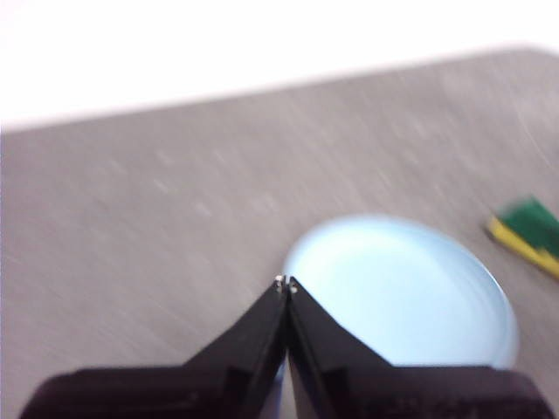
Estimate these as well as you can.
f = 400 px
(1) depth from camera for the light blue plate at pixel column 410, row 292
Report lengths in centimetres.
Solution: 38.9
